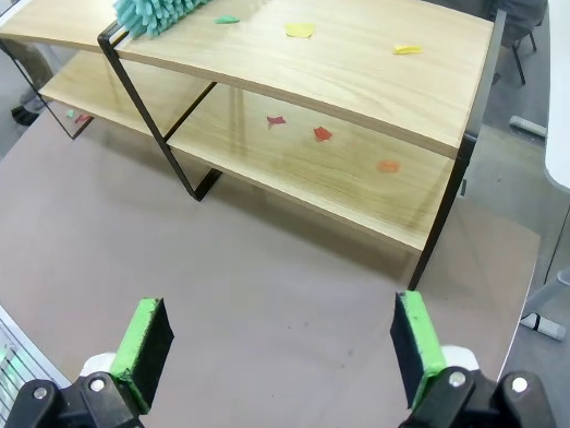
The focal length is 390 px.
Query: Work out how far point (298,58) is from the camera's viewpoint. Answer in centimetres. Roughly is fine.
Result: Maybe 35 centimetres.
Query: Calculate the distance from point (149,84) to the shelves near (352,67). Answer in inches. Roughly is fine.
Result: It's about 17 inches.
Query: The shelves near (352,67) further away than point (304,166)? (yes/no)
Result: no
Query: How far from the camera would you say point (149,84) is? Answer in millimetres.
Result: I'd say 645 millimetres.
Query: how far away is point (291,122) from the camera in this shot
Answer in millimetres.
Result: Looks like 550 millimetres.
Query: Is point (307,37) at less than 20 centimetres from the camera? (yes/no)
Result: no
